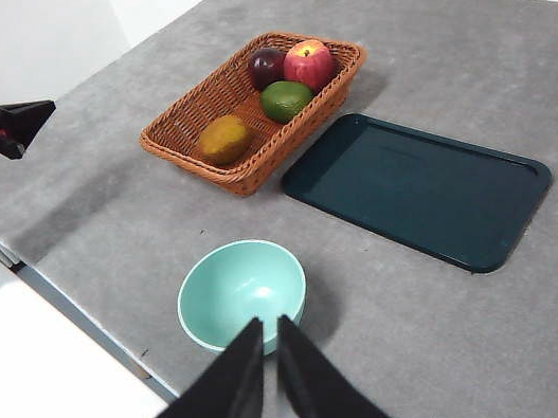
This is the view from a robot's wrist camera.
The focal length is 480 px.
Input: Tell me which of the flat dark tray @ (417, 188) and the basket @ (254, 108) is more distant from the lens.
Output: the basket
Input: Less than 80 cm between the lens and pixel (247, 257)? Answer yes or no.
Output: yes
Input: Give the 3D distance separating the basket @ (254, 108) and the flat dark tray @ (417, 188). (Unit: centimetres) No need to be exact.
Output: 28 cm
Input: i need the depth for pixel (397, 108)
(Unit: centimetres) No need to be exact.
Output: 65 cm
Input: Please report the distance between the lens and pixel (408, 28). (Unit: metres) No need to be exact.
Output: 0.78 m
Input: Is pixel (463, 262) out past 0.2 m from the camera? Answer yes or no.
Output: yes
